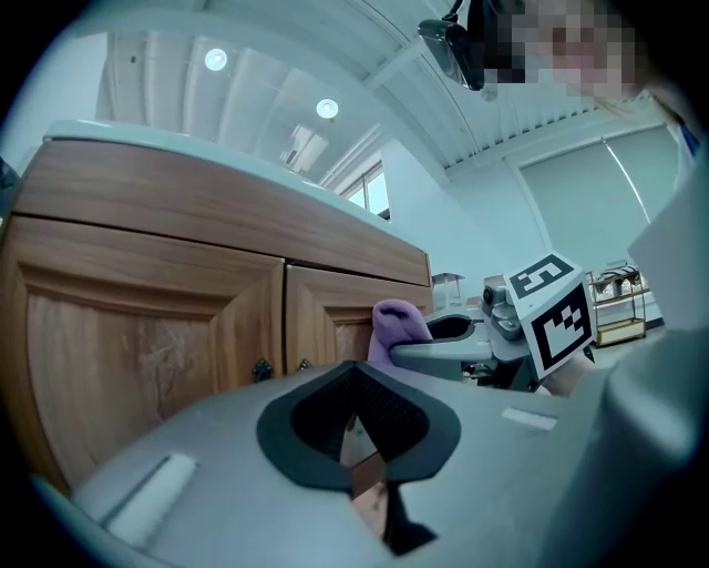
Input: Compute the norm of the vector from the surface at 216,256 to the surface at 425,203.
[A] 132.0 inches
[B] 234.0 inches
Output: A
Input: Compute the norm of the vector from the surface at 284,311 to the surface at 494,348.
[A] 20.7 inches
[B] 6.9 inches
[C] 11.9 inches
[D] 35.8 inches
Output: B
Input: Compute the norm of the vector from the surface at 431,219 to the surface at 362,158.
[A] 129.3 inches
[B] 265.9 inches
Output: A
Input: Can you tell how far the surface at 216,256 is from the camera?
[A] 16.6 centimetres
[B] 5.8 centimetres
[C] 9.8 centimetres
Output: C
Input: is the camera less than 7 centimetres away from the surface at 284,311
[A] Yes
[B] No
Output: B
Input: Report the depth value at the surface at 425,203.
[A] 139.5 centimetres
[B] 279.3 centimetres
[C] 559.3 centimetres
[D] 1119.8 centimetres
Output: B
